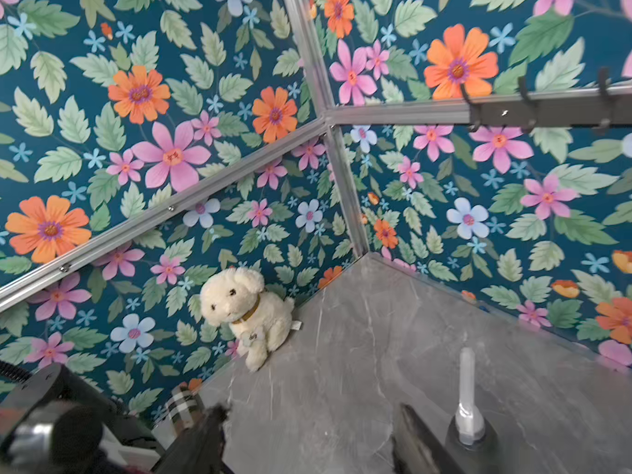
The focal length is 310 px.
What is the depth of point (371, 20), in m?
0.564
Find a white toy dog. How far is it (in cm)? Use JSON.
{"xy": [239, 303], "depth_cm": 68.4}
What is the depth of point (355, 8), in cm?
58.0
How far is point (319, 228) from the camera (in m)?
0.894
